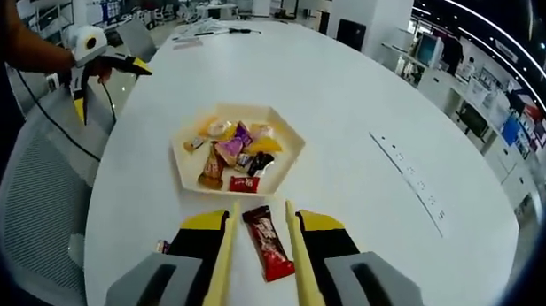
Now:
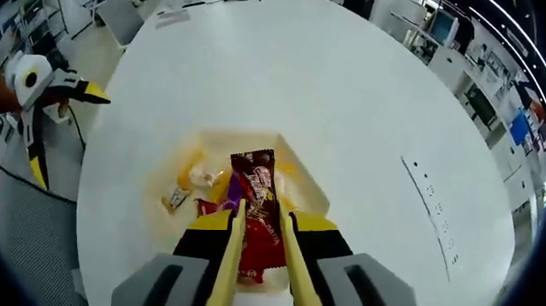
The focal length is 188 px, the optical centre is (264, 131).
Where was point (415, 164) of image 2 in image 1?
[383, 138]
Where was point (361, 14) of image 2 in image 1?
[353, 46]
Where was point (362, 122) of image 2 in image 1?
[336, 111]
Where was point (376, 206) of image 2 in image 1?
[347, 159]
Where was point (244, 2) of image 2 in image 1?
[246, 34]
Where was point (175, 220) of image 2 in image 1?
[193, 157]
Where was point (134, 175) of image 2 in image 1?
[161, 134]
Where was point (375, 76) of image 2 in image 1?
[351, 85]
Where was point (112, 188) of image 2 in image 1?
[140, 143]
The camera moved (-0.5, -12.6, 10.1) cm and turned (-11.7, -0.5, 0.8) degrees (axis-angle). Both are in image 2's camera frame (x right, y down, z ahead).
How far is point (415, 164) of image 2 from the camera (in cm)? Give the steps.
Match in image 1: (383, 138)
Lens distortion: too large to triangulate
Depth ≈ 26.9 cm
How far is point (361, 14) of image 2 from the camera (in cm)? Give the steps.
Match in image 1: (353, 46)
Lens distortion: too large to triangulate
Depth ≈ 193.7 cm
